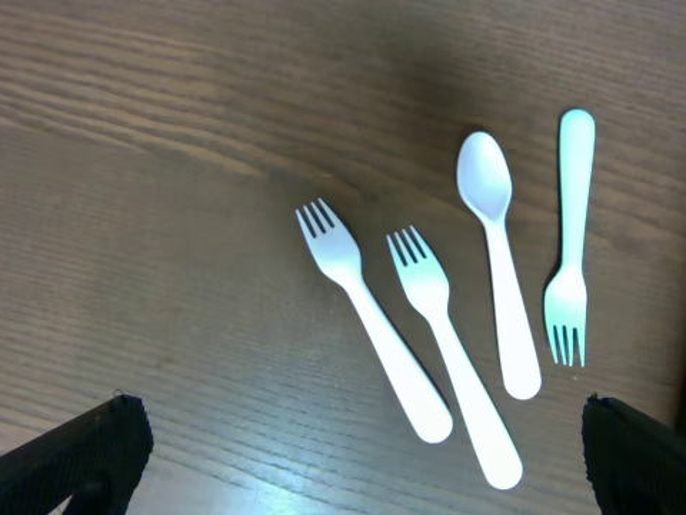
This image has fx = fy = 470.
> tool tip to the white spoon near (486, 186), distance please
Looks like 226 mm.
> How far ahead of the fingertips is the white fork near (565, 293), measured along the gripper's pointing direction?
170 mm in the pointing direction.
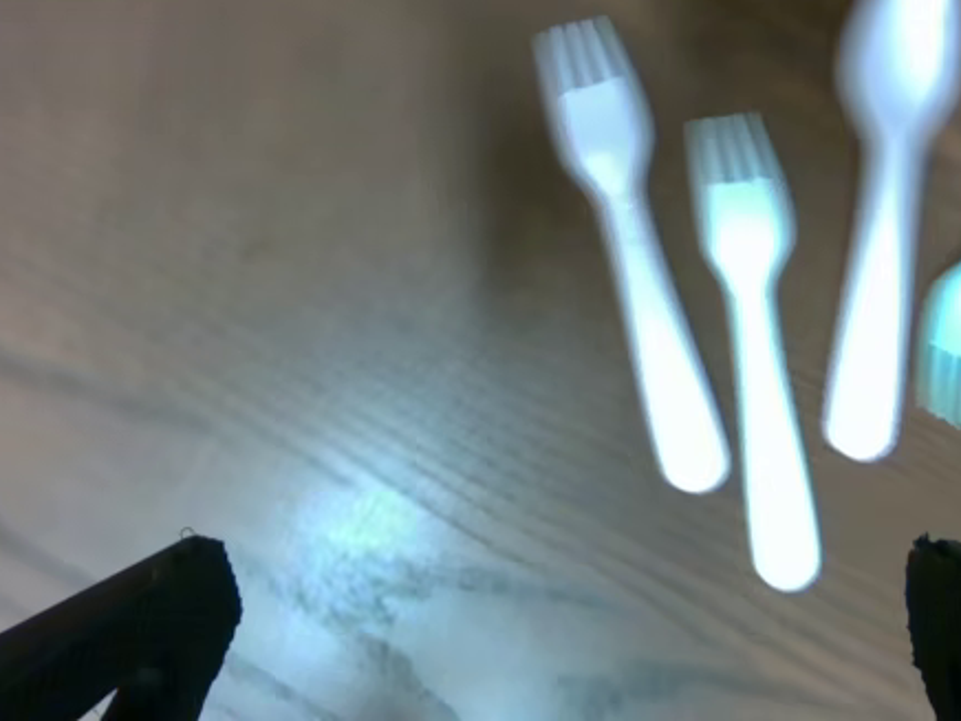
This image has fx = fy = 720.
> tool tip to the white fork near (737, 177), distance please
Looks like 176 mm.
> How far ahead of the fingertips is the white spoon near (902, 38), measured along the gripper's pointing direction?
183 mm in the pointing direction.
